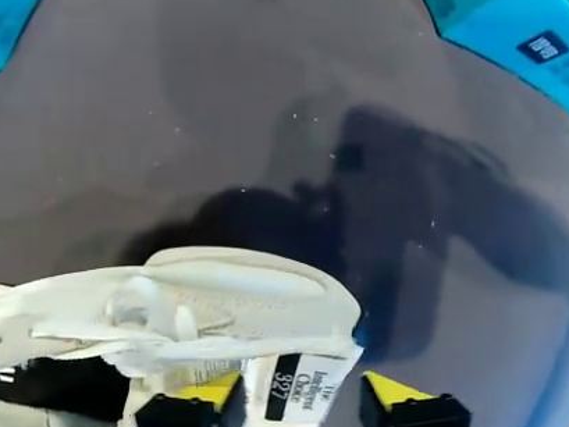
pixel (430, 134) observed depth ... 20.7 centimetres.
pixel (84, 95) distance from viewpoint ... 15.9 centimetres.
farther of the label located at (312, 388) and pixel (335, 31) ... Pixel (335, 31).
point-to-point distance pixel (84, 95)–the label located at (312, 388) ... 22.9 centimetres.
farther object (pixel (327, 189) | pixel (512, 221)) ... Pixel (512, 221).
